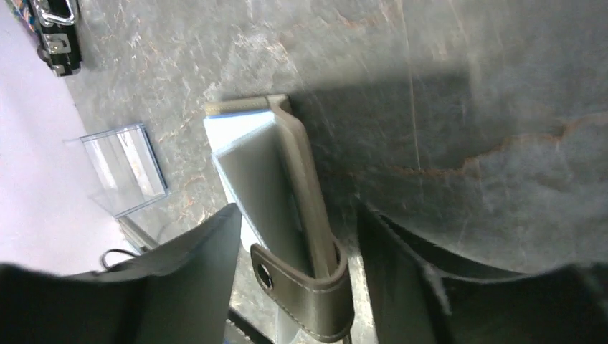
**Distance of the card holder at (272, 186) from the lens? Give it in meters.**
0.130 m.

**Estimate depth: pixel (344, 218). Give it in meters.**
0.164 m.

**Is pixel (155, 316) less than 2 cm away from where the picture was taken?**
No.

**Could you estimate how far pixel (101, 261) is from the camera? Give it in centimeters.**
78.5 cm.

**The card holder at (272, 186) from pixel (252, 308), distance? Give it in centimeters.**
23.4 cm.

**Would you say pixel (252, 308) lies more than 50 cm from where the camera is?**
No.

